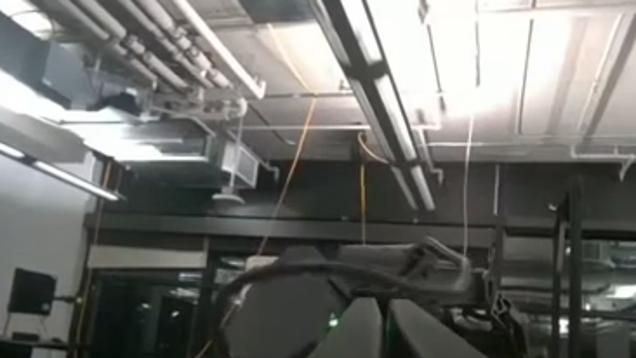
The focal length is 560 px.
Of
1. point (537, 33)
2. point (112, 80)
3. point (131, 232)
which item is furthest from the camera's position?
point (131, 232)

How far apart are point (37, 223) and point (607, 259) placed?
461.8cm

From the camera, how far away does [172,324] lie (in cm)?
483.4

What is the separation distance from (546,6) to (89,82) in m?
2.85

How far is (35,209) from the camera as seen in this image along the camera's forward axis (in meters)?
4.76

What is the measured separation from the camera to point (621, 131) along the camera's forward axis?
4.00 m

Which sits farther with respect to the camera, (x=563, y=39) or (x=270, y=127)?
(x=270, y=127)

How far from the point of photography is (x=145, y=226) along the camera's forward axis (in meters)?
5.19

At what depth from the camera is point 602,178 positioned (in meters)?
4.39

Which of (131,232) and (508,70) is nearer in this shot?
(508,70)

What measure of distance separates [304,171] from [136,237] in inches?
65.29

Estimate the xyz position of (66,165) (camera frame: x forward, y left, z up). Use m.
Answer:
(4.752, 2.063, 0.098)

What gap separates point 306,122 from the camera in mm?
4513

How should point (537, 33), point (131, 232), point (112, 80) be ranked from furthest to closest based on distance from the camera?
point (131, 232)
point (112, 80)
point (537, 33)

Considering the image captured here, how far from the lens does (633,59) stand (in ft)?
10.54

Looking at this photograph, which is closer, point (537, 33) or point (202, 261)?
point (537, 33)

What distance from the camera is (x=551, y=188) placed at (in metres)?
4.46

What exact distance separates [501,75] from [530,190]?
4.615ft

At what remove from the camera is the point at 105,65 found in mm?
3906

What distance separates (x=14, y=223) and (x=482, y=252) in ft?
12.44

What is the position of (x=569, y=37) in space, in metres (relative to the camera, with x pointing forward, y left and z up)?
(3.081, -1.380, 0.775)

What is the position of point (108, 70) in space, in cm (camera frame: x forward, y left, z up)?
(393.3, 140.8, 72.4)

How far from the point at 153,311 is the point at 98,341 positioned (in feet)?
1.77
